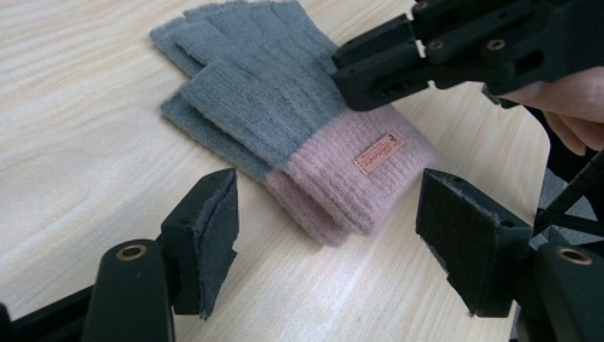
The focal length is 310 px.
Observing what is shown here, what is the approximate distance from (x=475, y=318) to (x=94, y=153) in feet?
0.754

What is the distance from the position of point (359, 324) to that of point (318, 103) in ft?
0.409

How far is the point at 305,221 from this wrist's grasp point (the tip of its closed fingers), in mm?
51

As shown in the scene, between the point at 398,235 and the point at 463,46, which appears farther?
the point at 398,235

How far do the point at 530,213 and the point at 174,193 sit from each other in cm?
27.2

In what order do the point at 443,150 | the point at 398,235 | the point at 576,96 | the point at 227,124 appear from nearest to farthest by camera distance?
the point at 576,96, the point at 227,124, the point at 398,235, the point at 443,150

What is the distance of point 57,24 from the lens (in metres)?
0.159

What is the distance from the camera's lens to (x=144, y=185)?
0.475ft

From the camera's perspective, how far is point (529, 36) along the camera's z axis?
0.103 metres

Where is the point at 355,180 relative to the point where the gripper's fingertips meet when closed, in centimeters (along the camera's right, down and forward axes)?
(1.9, -0.3, 5.4)

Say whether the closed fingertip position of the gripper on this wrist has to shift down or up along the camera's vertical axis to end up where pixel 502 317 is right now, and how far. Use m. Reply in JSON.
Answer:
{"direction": "down", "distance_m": 0.027}

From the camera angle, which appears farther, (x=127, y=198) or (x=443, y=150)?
(x=443, y=150)

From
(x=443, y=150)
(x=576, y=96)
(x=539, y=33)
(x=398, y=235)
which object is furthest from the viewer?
(x=443, y=150)

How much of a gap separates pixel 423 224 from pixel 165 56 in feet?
0.536

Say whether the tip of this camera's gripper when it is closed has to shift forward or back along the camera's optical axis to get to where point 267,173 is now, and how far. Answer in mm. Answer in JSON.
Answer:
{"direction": "forward", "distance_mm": 48}

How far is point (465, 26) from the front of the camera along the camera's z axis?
0.120 meters

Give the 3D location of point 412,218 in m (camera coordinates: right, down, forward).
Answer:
(0.072, 0.031, 0.201)

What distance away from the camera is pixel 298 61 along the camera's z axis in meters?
0.200

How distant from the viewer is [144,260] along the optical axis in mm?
61

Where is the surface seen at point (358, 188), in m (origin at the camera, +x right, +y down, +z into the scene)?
(0.030, 0.009, 0.165)

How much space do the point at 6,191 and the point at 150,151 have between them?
0.055m

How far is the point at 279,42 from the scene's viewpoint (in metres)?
0.204

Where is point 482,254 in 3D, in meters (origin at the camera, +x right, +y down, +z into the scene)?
(0.043, 0.020, 0.073)

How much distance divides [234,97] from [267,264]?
91mm

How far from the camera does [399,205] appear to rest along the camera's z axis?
0.201 meters

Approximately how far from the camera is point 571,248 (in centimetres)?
6.5
